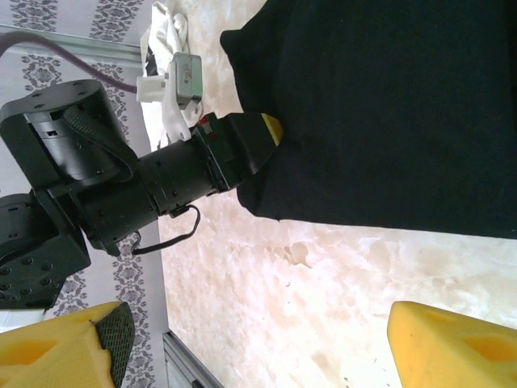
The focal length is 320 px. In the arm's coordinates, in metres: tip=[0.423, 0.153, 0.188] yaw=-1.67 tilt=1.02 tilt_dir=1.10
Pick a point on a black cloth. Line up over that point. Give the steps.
Black cloth: at (388, 93)
Going straight down, the gripper lands at: (495, 236)
Gap right in the image ~ -0.073 m
Gap up in the image ~ 0.091 m
Image right, in the arm's axes = (cos(yaw), sin(yaw)) = (cos(-1.67), sin(-1.67)) = (-0.099, -0.995)
Image up, in the arm's axes = (-sin(yaw), cos(yaw)) = (0.995, -0.099)
Move = gap right * image right + gap up * image up = -0.073 * (-0.099, -0.995) + 0.091 * (0.995, -0.099) = (0.098, 0.064) m
Goal = tip + move = (0.423, 0.153) + (0.098, 0.064) = (0.521, 0.217) m
Length of the move = sqrt(0.098**2 + 0.064**2) = 0.117 m
Lined up before the move (within 0.02 m)? 0.117 >= 0.02, so no
